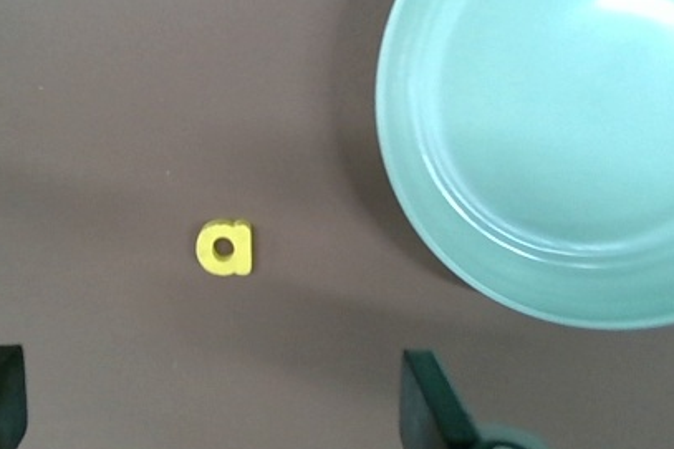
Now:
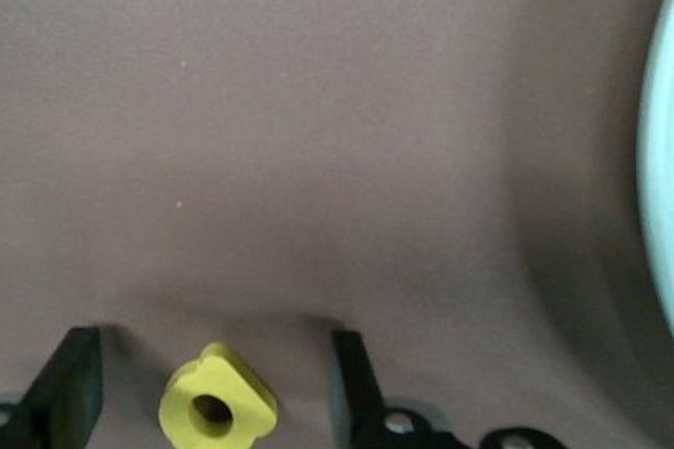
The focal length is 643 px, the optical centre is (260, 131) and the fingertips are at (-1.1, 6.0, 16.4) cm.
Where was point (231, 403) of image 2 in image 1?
[234, 241]
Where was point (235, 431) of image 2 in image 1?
[235, 257]
